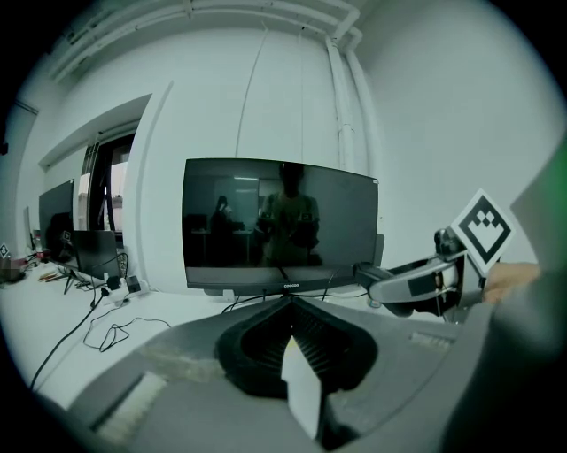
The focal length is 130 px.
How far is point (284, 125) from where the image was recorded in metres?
0.55

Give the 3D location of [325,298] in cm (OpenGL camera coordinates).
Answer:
(14.7, -26.3, -45.2)

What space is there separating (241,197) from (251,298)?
13.46 inches

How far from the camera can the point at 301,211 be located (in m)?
0.36

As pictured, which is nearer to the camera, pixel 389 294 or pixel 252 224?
pixel 389 294

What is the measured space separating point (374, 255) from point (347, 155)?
0.45 metres

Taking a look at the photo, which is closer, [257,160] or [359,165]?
[257,160]

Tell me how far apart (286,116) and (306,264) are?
2.246 ft

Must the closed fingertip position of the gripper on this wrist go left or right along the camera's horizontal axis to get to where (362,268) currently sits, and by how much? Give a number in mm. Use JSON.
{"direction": "right", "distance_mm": 102}

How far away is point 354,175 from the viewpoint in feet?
1.25

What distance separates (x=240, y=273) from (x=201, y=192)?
0.24m

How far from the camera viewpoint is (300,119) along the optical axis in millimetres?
561

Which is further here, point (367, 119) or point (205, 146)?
point (367, 119)

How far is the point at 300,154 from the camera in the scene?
1.894 feet

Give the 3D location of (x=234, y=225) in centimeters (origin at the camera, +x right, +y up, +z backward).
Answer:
(-13.3, 0.8, -33.0)

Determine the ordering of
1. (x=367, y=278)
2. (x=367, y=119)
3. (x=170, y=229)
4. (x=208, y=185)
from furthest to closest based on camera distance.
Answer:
(x=367, y=119) → (x=170, y=229) → (x=208, y=185) → (x=367, y=278)

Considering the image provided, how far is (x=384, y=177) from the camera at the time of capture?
59.6 centimetres

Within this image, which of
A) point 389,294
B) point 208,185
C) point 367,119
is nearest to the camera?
point 389,294

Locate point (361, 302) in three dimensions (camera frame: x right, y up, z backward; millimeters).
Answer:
(283, -280, -427)

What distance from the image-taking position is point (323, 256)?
0.39 metres

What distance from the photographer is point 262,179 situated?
13.12 inches

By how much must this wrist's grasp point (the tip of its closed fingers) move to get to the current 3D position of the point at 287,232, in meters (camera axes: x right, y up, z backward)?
(-0.004, 0.042, -0.248)

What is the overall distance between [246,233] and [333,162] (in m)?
0.56

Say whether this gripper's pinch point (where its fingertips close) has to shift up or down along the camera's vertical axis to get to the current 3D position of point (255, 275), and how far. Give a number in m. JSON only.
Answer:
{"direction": "down", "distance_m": 0.078}

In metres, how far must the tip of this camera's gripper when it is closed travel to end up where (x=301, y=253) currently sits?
0.26

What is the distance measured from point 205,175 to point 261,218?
189 millimetres

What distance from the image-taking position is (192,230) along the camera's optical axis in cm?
30.9
